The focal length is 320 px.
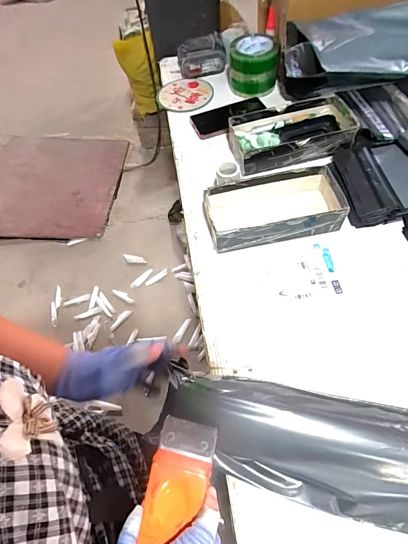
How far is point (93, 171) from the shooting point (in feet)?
6.012

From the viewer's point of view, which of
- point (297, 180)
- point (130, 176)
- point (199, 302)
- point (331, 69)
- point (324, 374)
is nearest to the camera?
point (324, 374)

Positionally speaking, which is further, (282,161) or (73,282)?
(73,282)

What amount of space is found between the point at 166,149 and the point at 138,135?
19.0cm

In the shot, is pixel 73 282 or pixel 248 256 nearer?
pixel 248 256

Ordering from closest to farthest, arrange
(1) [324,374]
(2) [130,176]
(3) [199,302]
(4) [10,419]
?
(4) [10,419], (1) [324,374], (3) [199,302], (2) [130,176]

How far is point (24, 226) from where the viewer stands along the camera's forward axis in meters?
1.634

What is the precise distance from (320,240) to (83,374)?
1.333 feet

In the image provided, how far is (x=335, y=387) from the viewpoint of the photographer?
1.376 ft

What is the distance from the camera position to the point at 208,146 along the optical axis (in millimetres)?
694

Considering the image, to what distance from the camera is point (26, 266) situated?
157.9 cm

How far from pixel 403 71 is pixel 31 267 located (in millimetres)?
1602

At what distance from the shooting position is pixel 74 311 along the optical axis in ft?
4.643

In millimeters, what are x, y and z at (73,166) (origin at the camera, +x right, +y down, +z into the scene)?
(-731, -591, 1814)

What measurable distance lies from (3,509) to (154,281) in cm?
131.2

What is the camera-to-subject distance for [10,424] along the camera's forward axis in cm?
19.0

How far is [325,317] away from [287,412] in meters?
0.171

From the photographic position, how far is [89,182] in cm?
179.9

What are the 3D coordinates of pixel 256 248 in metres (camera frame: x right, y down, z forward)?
(0.087, -0.039, 0.537)

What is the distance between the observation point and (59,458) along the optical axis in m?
0.216

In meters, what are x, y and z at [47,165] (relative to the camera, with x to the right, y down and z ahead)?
(-0.868, -0.590, 1.790)

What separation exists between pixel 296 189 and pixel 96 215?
1318 mm
